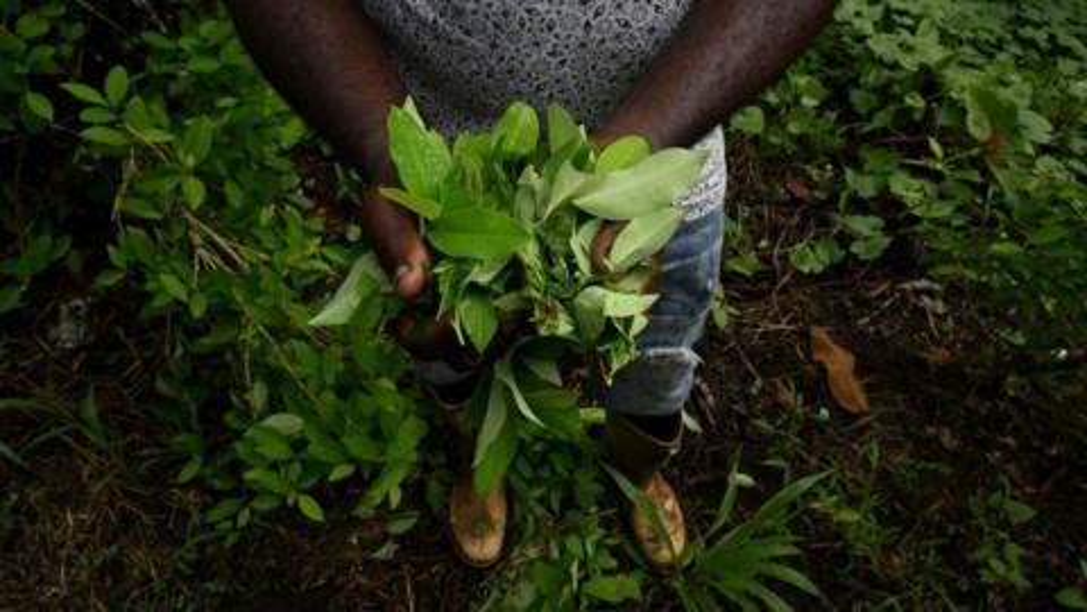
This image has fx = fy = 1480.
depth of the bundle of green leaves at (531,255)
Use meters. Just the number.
1.21
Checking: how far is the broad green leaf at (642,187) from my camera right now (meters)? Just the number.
1.21
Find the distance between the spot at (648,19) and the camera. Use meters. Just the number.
1.34
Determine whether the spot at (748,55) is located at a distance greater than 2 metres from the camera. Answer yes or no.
no
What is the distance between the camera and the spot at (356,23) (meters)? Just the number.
1.36
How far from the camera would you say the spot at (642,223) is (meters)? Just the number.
1.23
